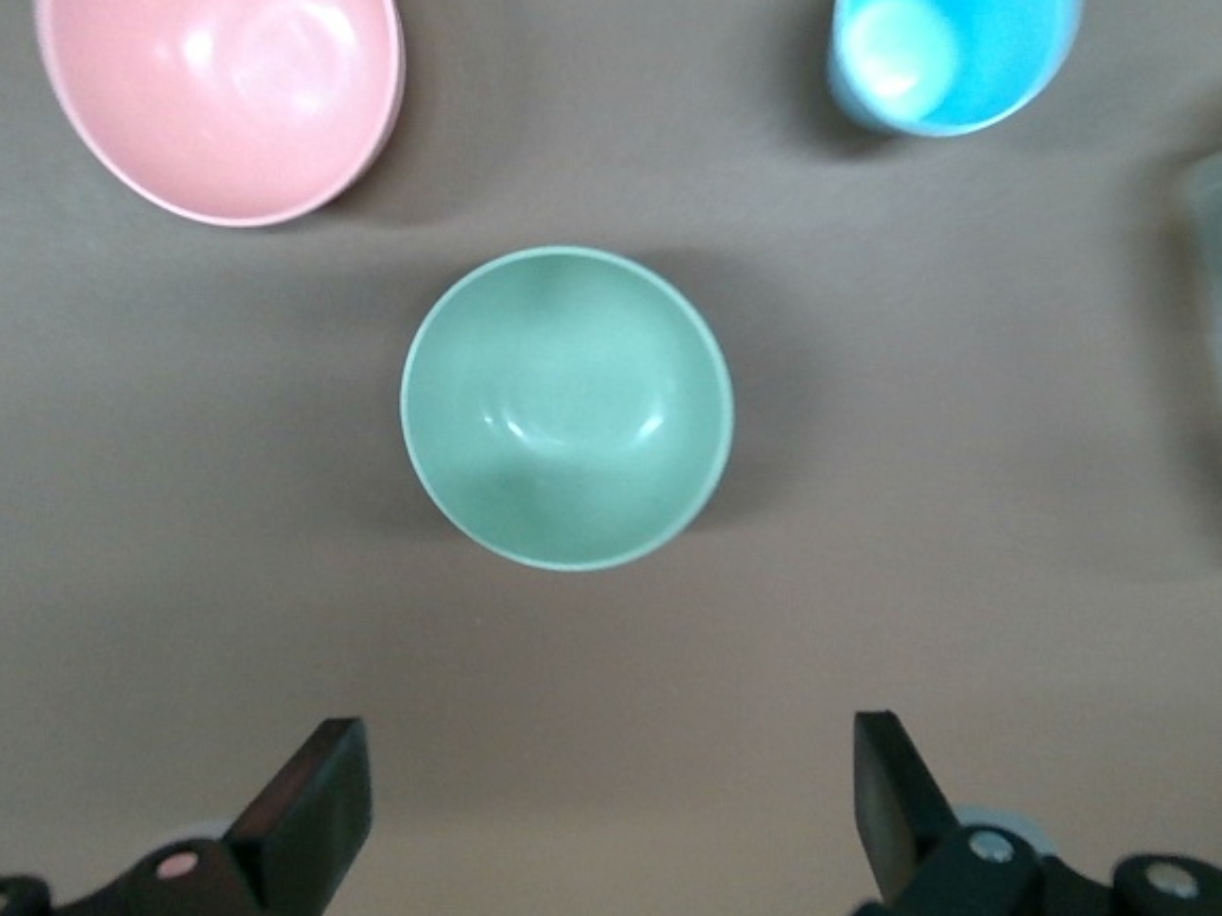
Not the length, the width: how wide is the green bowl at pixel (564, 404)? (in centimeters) The breadth of the green bowl at pixel (564, 404) is about 13.9 cm.
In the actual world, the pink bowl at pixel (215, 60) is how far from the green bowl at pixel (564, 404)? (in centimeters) Measured point to point, the pink bowl at pixel (215, 60) and the green bowl at pixel (564, 404) are 21.3 cm apart.
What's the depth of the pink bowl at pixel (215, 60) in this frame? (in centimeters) The depth at the pink bowl at pixel (215, 60) is 35.5 cm.
